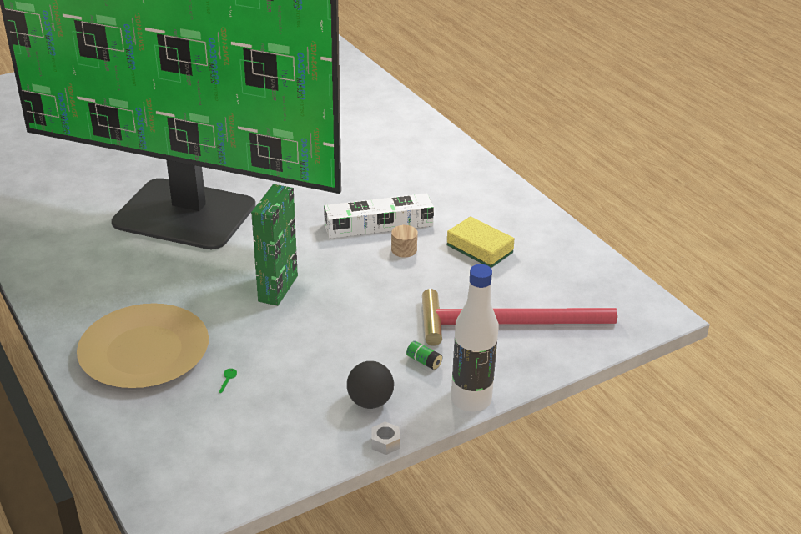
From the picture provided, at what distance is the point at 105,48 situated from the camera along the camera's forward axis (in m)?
1.82

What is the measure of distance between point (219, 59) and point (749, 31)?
301.4 centimetres

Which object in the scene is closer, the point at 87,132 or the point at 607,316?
the point at 607,316

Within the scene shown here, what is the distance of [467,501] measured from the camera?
7.577 ft

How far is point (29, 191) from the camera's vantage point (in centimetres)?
203.2

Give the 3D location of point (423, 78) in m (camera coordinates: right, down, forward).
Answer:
(0.080, -0.660, 3.860)

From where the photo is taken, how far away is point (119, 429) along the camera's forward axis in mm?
1546

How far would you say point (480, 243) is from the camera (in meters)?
1.87

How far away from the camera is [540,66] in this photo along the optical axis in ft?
12.98

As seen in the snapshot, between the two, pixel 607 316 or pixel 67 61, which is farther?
pixel 67 61

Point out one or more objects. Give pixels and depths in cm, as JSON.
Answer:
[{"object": "ball", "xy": [370, 385], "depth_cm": 154.4}, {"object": "sponge", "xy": [480, 241], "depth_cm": 187.3}]

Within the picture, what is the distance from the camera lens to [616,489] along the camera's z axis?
2.34 meters

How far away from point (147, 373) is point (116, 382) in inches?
1.99

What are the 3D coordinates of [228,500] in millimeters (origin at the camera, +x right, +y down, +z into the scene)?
(-226, 306, 1445)

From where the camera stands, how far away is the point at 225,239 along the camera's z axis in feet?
6.25

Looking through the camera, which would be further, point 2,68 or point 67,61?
point 2,68

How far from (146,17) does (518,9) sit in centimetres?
280.8

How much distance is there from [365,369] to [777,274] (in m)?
1.78
